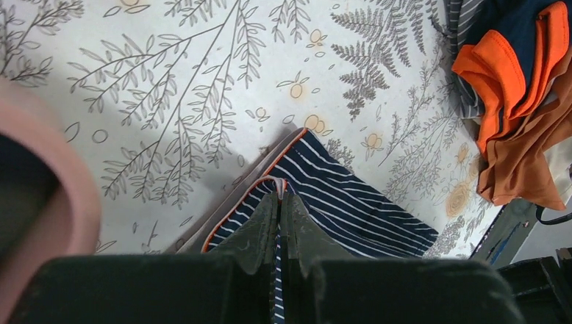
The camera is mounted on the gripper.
distance from camera to the striped cloth at (358, 203) - 24.5 cm.
lens-to-surface at (314, 204) distance - 22.1 cm.
point-to-point distance the surface at (314, 204)–the striped cloth at (358, 203) - 4.4 cm.
measured depth of the surface at (448, 36) - 24.4 cm.
camera range to the surface at (138, 15) - 13.8 cm.
line length the surface at (81, 114) to the surface at (448, 36) - 25.3 cm.
